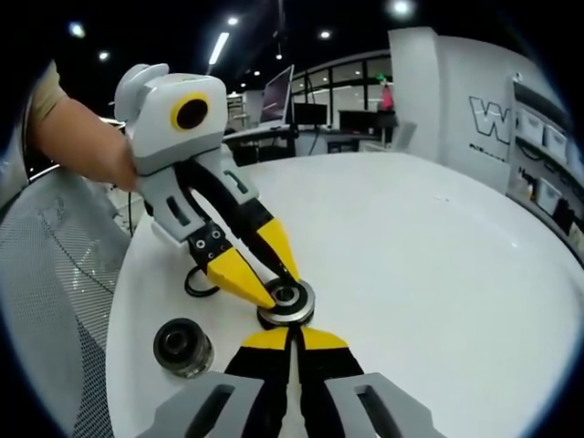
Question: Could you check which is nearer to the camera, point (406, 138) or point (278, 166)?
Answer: point (278, 166)

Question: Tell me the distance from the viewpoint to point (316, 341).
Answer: It's 8.2 cm away.

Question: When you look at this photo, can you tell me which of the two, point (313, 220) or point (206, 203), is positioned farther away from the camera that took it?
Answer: Point (206, 203) is further.

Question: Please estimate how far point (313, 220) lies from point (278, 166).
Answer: 33.0 cm

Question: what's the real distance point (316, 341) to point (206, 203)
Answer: Estimated: 31.4 cm.

